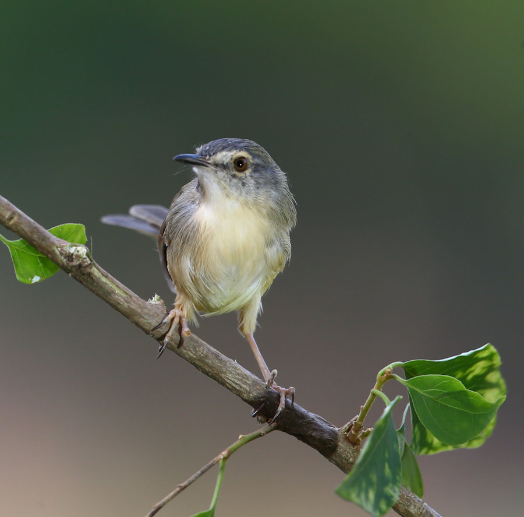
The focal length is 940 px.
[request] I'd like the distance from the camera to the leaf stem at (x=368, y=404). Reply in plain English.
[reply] From where the picture was taken, the leaf stem at (x=368, y=404) is about 26.9 centimetres away.
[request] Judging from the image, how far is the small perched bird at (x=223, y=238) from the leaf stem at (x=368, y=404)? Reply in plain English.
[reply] distance from the small perched bird at (x=223, y=238) to the leaf stem at (x=368, y=404) is roughly 11.4 centimetres
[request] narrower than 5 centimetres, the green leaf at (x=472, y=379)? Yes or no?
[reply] Yes
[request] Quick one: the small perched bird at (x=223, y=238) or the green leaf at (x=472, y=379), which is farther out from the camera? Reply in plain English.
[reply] Comparing how far the green leaf at (x=472, y=379) and the small perched bird at (x=223, y=238) are from the camera, the farther is the small perched bird.
